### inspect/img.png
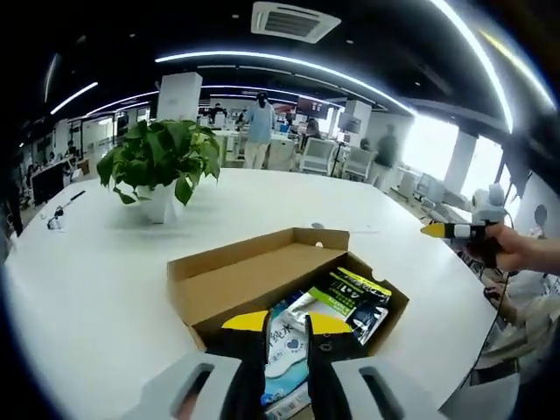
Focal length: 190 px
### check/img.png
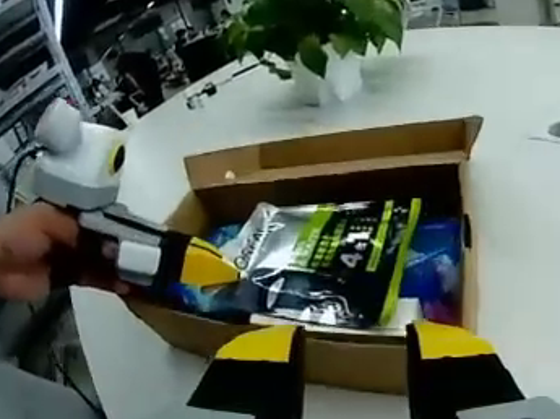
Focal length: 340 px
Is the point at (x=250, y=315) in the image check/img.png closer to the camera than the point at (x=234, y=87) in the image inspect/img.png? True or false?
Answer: True.
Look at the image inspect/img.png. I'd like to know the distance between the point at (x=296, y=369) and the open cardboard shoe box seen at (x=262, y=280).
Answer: 0.140 meters.
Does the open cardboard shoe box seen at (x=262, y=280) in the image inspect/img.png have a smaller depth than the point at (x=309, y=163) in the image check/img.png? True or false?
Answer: True.
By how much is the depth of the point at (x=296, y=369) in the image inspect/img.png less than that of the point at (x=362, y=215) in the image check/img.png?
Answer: 0.077 meters.
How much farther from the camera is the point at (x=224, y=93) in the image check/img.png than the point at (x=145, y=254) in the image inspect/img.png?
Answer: 0.825 meters.
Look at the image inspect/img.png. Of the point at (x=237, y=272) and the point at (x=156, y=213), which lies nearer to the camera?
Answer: The point at (x=237, y=272).
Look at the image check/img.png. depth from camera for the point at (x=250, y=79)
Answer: 1.190 meters.
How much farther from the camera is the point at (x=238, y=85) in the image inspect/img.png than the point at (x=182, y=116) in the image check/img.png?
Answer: 3.245 meters.
